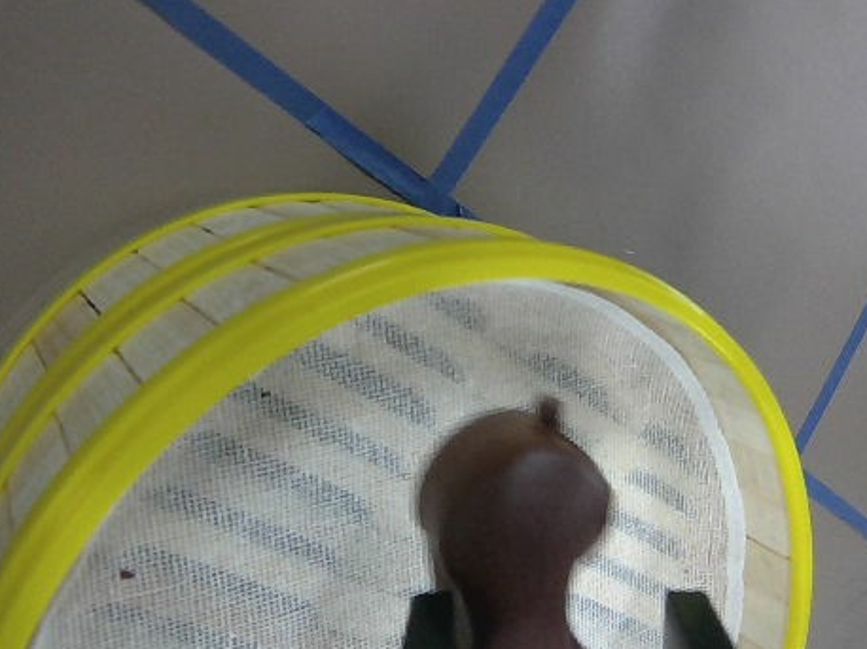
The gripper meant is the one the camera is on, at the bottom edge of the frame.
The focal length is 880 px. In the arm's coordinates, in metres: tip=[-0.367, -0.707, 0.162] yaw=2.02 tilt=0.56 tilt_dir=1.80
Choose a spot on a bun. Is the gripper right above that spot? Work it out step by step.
Bun: pixel (513, 553)
Spot straight below the gripper: (556, 642)
Gap right in the image ≈ -0.007 m
Gap up in the image ≈ 0.018 m
Image right, in the arm's axes = (cos(yaw), sin(yaw)) = (cos(2.02), sin(2.02)) = (-0.434, 0.901)
Image up, in the arm's axes = (-sin(yaw), cos(yaw)) = (-0.901, -0.434)
Move = gap right × image right + gap up × image up = -0.007 × (-0.434, 0.901) + 0.018 × (-0.901, -0.434) = (-0.013, -0.014) m
Goal = tip + move = (-0.367, -0.707) + (-0.013, -0.014) = (-0.380, -0.721) m
Distance to move = √((-0.013)² + (-0.014)²) = 0.019 m
Lined up (within 0.02 m)? 0.019 < 0.02, so yes
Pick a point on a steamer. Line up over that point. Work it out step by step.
Steamer: pixel (354, 279)
Spot straight below the gripper: (556, 642)
Gap right in the image ≈ -0.019 m
Gap up in the image ≈ 0.064 m
Image right, in the arm's axes = (cos(yaw), sin(yaw)) = (cos(2.02), sin(2.02)) = (-0.434, 0.901)
Image up, in the arm's axes = (-sin(yaw), cos(yaw)) = (-0.901, -0.434)
Move = gap right × image right + gap up × image up = -0.019 × (-0.434, 0.901) + 0.064 × (-0.901, -0.434) = (-0.049, -0.045) m
Goal = tip + move = (-0.367, -0.707) + (-0.049, -0.045) = (-0.416, -0.752) m
Distance to move = √((-0.049)² + (-0.045)²) = 0.067 m
Lined up already (within 0.02 m)? 0.067 ≥ 0.02, so no
